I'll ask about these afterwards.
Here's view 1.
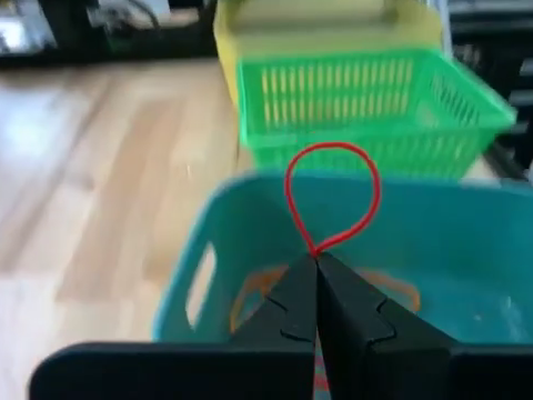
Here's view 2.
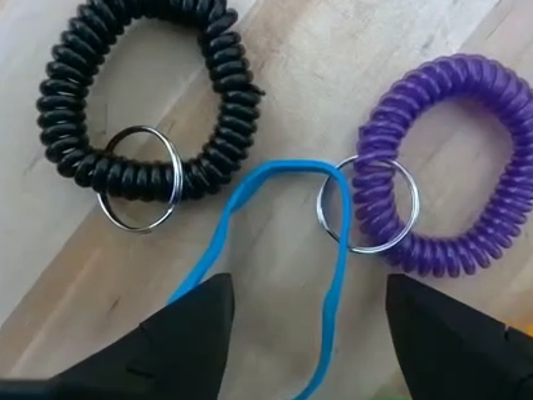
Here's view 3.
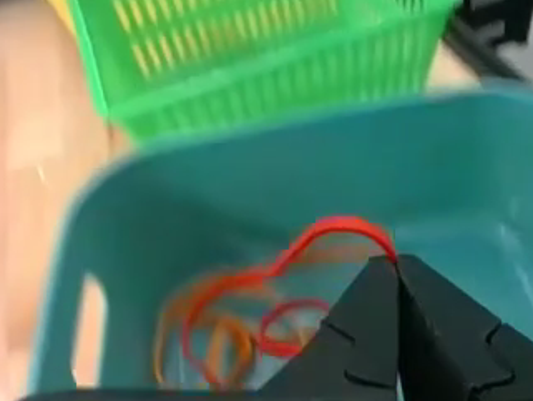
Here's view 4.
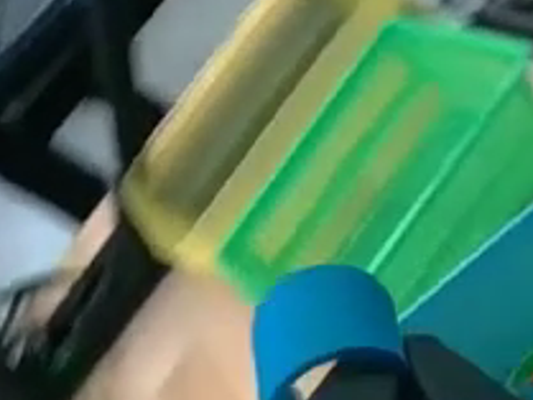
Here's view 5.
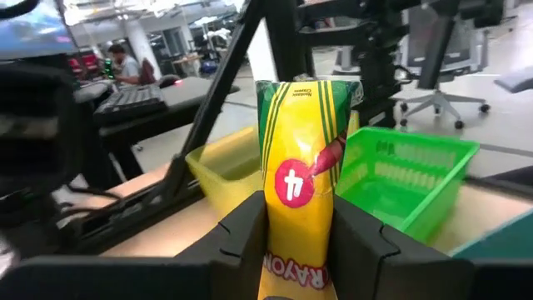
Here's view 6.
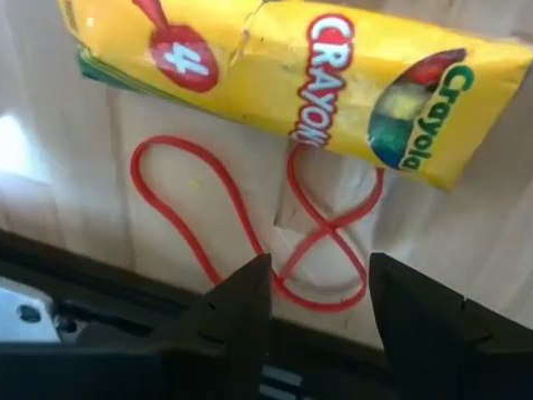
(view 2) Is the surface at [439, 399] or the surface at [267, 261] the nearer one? the surface at [439, 399]
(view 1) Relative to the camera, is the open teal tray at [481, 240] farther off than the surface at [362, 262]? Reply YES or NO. NO
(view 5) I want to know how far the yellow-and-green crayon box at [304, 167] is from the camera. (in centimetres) about 8.3 centimeters
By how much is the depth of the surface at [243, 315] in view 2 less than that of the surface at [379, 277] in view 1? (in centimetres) 7.2 centimeters
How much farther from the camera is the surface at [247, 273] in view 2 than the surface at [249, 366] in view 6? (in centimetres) 3.0 centimeters
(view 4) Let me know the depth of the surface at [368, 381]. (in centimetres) about 8.9 centimeters
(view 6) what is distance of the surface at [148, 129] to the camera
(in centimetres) about 11.1 centimeters
